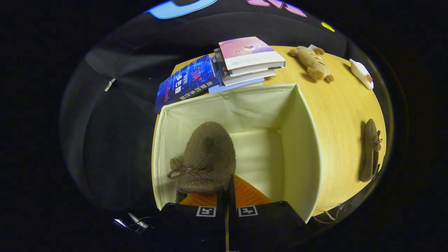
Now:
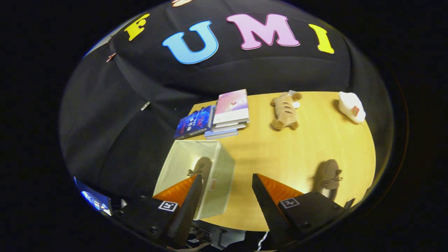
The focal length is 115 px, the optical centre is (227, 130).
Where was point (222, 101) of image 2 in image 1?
[226, 46]
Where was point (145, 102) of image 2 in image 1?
[109, 80]
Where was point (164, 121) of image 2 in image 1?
[138, 98]
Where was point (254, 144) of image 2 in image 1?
hidden
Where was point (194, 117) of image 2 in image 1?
[183, 73]
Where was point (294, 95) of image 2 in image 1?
[316, 49]
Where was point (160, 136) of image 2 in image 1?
[137, 118]
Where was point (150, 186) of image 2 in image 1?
[145, 187]
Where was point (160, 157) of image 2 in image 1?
[143, 146]
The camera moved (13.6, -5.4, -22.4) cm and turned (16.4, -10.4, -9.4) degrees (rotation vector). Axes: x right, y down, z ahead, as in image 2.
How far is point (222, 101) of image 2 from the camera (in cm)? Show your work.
Match in image 1: (226, 46)
Lens distortion: too large to triangulate
Depth ≈ 59.4 cm
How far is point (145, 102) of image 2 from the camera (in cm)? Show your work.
Match in image 1: (109, 80)
Lens distortion: too large to triangulate
Depth ≈ 84.0 cm
